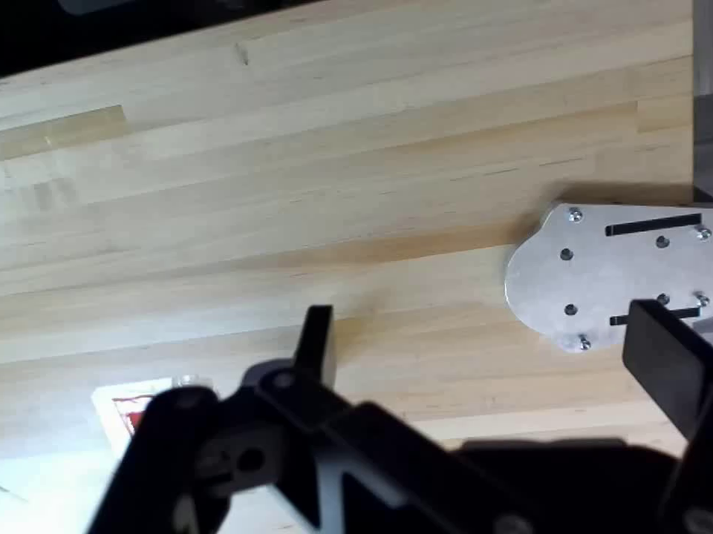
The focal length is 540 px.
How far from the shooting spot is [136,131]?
2.039ft

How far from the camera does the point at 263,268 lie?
2.165 feet

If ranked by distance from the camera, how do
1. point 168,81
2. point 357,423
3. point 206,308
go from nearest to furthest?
point 357,423 < point 168,81 < point 206,308

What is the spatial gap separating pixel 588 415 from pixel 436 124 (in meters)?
0.404

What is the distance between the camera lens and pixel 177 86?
1.952 ft

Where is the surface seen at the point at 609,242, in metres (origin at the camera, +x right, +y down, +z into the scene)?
(0.273, -0.027, 0.578)

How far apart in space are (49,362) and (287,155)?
1.513 feet

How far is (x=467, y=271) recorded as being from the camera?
0.620 metres

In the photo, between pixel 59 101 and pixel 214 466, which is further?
pixel 59 101

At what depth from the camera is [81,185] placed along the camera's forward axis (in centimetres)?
65.7

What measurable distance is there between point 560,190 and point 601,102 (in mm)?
94

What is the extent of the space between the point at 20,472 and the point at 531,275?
82.1 centimetres

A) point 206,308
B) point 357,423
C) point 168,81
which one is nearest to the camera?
point 357,423

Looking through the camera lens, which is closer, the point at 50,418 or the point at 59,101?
the point at 59,101

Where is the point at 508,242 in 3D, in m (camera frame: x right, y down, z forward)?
(0.169, -0.028, 0.601)

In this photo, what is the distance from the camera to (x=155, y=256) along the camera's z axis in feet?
2.223

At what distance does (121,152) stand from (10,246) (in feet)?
0.692

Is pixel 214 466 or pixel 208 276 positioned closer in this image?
pixel 214 466

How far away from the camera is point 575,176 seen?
1.851ft

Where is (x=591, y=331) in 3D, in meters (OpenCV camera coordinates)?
(0.269, 0.074, 0.614)

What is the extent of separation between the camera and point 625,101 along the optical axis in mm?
531

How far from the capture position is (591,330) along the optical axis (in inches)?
24.13

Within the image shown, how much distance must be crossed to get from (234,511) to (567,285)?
591 mm
